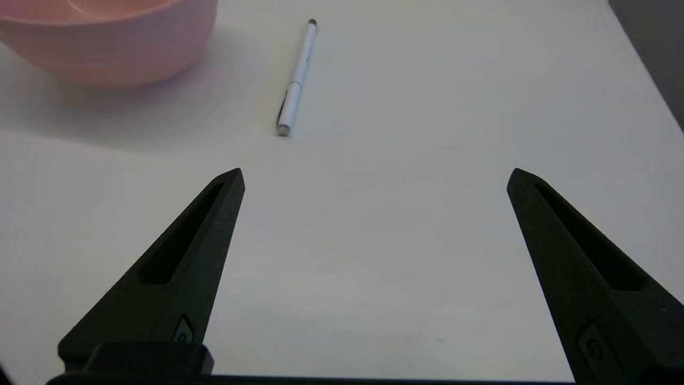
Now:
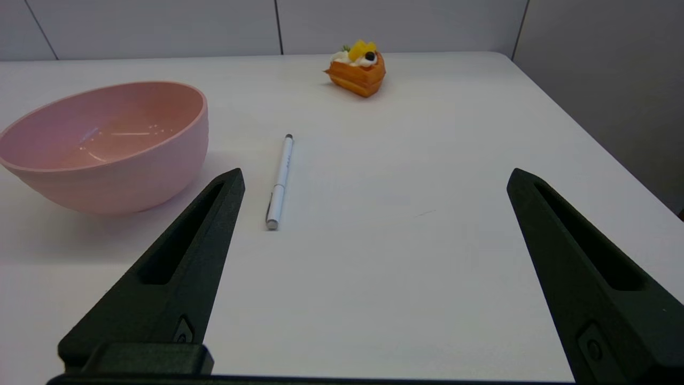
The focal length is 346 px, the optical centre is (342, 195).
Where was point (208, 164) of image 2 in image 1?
[216, 42]
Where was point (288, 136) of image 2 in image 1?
[312, 21]
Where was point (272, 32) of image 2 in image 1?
out of view
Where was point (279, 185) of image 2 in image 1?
[295, 82]
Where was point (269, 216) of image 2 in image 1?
[281, 119]
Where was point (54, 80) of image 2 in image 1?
out of view
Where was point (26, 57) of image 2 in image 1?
out of view
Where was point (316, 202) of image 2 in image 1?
[335, 110]
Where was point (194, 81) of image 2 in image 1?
out of view
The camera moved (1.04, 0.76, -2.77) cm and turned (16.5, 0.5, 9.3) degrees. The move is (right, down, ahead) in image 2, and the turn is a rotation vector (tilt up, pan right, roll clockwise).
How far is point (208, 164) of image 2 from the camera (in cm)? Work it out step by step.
Same point in image 1: (216, 42)
Lens distortion: small
With the camera's turn undone = (216, 42) rotated by (-16.5, -0.5, -9.3) degrees = (208, 170)
Shift in y = 170 - 164 = 6 px, too small to triangulate
Estimated depth ≈ 34.1 cm
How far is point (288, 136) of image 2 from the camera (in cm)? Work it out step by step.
Same point in image 1: (312, 21)
Lens distortion: small
With the camera's turn undone = (312, 21) rotated by (-16.5, -0.5, -9.3) degrees = (294, 139)
Shift in x = 294 - 288 = 6 px, too small to triangulate
Estimated depth ≈ 36.8 cm
